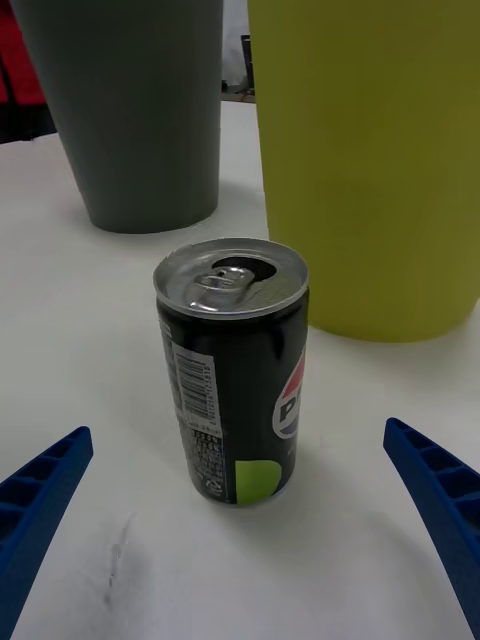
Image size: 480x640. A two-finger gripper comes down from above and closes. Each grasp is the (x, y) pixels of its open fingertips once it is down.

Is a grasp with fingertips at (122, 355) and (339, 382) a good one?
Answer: Yes

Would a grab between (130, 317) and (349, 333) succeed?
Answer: Yes

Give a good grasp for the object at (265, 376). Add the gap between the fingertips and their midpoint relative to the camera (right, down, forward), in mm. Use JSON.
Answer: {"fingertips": [[133, 343], [329, 338]], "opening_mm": 74, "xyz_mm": [-2, 7, 148]}

